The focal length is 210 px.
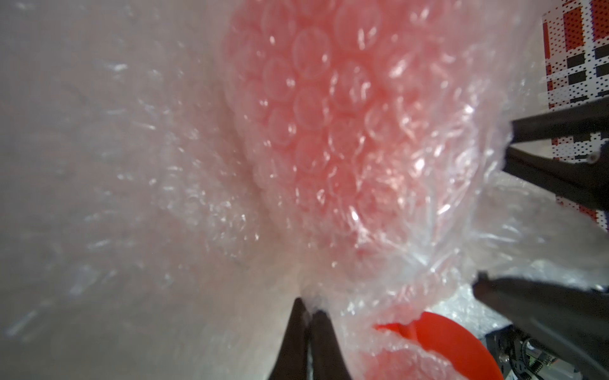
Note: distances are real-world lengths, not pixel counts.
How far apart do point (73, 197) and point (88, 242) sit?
1.6 centimetres

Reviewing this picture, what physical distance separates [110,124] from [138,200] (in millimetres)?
29

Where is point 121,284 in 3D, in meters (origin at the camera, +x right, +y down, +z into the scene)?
(-0.076, 0.037, 0.087)

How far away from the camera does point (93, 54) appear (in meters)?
0.078

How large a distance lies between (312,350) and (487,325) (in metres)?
0.349

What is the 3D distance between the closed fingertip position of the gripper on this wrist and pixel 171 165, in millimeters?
82

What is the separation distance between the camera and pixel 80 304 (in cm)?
8.2

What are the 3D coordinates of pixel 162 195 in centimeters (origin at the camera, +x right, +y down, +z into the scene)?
(-6.1, 0.3, 8.9)

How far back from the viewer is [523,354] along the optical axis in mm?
306

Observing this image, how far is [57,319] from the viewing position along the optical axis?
79 millimetres

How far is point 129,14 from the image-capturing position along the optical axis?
0.272 feet

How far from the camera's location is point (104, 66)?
0.080 meters

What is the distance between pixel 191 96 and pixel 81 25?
40 mm

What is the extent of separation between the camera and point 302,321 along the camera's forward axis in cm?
7.8

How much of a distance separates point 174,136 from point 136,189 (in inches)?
0.97

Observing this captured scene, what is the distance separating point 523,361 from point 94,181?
51.1 centimetres

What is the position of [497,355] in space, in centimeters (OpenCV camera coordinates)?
(25.5, 21.1, 28.6)

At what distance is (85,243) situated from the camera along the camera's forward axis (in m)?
0.080

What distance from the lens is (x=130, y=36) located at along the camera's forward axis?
83mm

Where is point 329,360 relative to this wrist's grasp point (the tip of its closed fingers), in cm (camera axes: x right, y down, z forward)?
(0.6, -0.4, -3.4)
